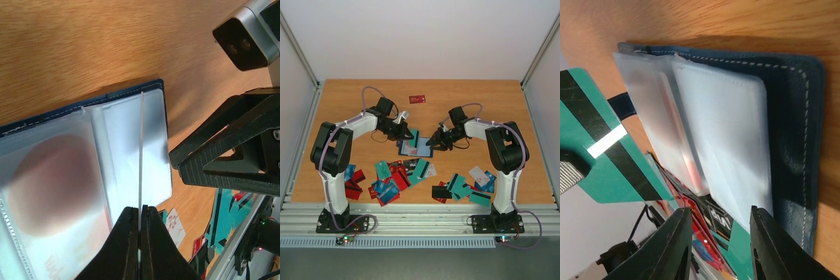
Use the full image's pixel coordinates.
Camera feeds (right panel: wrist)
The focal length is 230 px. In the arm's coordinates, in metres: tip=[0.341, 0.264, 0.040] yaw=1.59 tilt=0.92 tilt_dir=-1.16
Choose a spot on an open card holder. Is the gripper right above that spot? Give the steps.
Open card holder: at (791, 134)
Spot straight below the gripper: (753, 193)
Offset right in the image ≈ 0.007 m
Offset up in the image ≈ 0.038 m
Image right, in the arm's axes = (cos(yaw), sin(yaw)) = (cos(1.59), sin(1.59)) = (-0.019, 1.000)
Image up, in the arm's axes = (-sin(yaw), cos(yaw)) = (-1.000, -0.019)
Move = offset right × image right + offset up × image up = 0.007 × (-0.019, 1.000) + 0.038 × (-1.000, -0.019) = (-0.038, 0.006) m
Target = tip + move = (0.341, 0.264) + (-0.038, 0.006) = (0.303, 0.270) m
Length of the move = √((-0.038)² + 0.006²) = 0.038 m
Lined up (within 0.02 m)? 0.038 ≥ 0.02, so no
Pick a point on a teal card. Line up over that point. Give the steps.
Teal card: at (560, 122)
Spot straight below the gripper: (753, 193)
Offset right in the image ≈ -0.072 m
Offset up in the image ≈ 0.024 m
Image right, in the arm's axes = (cos(yaw), sin(yaw)) = (cos(1.59), sin(1.59)) = (-0.019, 1.000)
Image up, in the arm's axes = (-sin(yaw), cos(yaw)) = (-1.000, -0.019)
Move = offset right × image right + offset up × image up = -0.072 × (-0.019, 1.000) + 0.024 × (-1.000, -0.019) = (-0.023, -0.072) m
Target = tip + move = (0.341, 0.264) + (-0.023, -0.072) = (0.318, 0.192) m
Length of the move = √((-0.023)² + (-0.072)²) = 0.076 m
Already lined up (within 0.02 m)? 0.076 ≥ 0.02, so no
